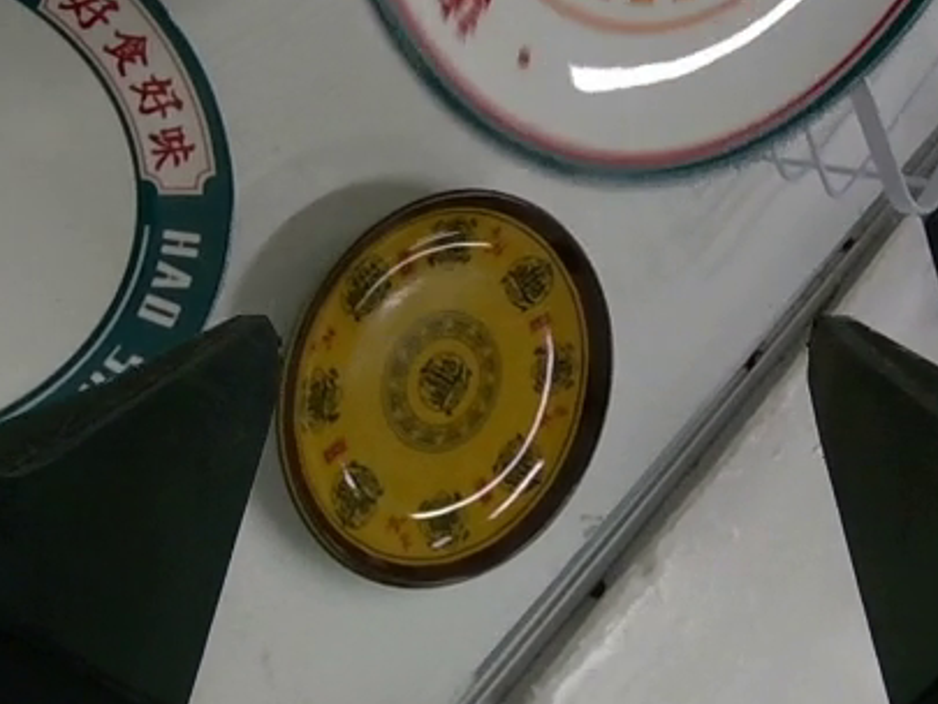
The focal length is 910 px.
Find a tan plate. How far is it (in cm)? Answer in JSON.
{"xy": [450, 364], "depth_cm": 35.0}
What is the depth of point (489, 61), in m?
0.178
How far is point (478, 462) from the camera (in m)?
0.362
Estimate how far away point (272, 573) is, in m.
0.317
